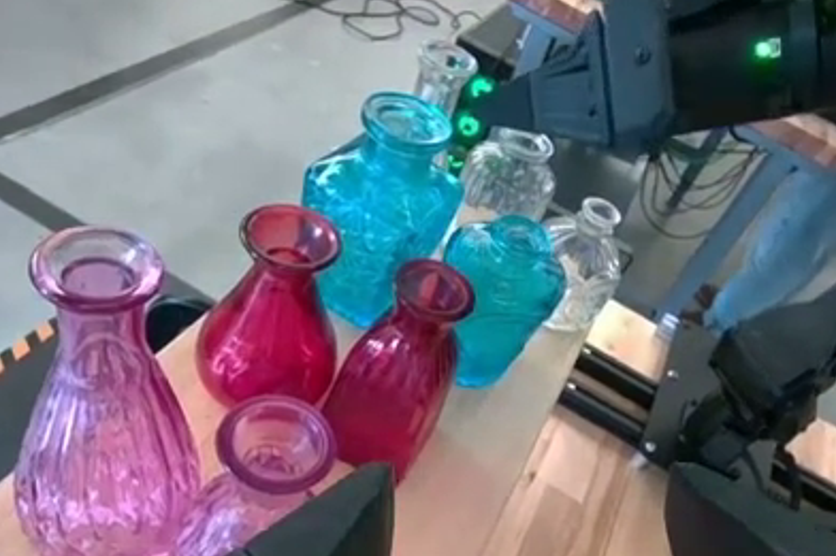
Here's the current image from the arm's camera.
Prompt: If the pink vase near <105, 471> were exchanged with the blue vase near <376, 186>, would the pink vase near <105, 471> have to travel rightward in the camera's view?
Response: Yes

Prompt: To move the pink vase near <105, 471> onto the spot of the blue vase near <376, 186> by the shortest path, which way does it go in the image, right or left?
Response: Right

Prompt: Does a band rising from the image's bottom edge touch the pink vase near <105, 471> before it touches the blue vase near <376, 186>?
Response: Yes

